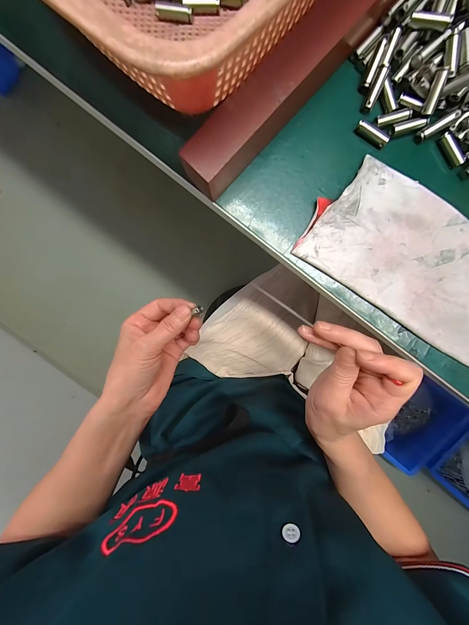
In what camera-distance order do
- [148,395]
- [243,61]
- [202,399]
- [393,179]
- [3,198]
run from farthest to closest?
[3,198] → [202,399] → [148,395] → [393,179] → [243,61]

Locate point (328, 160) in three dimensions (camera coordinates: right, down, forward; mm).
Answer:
(69, -112, 197)

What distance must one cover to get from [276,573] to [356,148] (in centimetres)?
27.1

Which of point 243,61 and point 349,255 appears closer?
point 243,61

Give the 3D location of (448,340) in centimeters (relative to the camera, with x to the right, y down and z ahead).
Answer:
(15.8, 2.1, 19.8)

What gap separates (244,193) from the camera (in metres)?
0.200

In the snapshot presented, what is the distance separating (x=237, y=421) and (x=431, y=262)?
0.712 ft

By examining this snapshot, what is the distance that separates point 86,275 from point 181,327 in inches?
36.68

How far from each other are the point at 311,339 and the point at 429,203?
0.127 m

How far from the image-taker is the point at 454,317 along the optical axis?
197 mm

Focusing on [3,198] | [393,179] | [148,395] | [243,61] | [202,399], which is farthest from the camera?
[3,198]

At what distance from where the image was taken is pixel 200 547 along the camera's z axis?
0.147 meters

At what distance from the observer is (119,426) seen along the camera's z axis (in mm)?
235

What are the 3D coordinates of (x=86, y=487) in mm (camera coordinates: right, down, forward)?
(-131, 155, 237)

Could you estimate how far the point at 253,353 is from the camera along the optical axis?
374mm

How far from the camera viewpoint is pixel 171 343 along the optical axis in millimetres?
272

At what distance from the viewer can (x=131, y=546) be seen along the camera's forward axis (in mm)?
144

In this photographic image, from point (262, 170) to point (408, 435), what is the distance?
111.5 centimetres

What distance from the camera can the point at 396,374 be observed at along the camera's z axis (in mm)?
180

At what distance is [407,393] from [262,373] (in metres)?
0.209

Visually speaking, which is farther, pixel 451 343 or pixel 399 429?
pixel 399 429

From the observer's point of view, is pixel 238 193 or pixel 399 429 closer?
pixel 238 193

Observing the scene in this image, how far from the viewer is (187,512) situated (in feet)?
0.532
